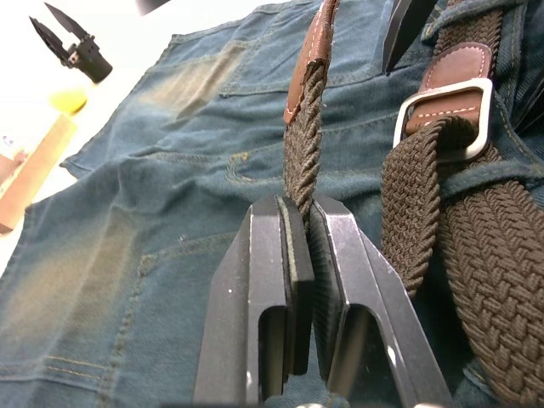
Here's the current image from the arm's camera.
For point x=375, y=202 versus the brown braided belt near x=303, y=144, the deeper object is point x=375, y=202.
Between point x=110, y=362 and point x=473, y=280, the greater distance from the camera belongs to point x=110, y=362.
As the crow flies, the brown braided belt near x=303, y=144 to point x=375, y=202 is 9.7 cm.
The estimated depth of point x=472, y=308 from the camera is 10.3 cm.
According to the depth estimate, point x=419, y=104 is 17.5 cm from the camera.
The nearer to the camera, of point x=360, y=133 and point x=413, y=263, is point x=413, y=263.
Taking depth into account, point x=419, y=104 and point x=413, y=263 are 9.8 cm apart.
